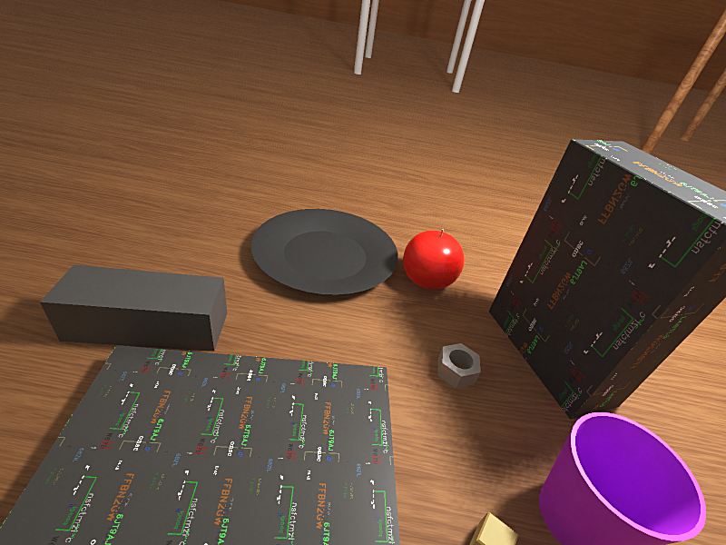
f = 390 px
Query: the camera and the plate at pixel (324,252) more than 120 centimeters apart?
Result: no
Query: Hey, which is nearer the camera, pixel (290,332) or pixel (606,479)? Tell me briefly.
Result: I'd say pixel (606,479).
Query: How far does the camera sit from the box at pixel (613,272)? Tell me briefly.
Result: Close to 32.4 centimeters.
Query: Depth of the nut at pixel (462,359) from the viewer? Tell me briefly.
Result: It's roughly 40.9 centimeters from the lens.
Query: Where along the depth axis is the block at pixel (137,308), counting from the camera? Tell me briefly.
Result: It's 34.4 centimeters away.
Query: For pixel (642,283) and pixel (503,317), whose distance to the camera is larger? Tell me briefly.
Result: It's pixel (503,317).
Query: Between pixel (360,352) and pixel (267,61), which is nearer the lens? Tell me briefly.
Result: Pixel (360,352) is the nearer one.
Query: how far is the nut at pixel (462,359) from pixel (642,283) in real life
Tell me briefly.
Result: Roughly 17.6 centimeters in a straight line.
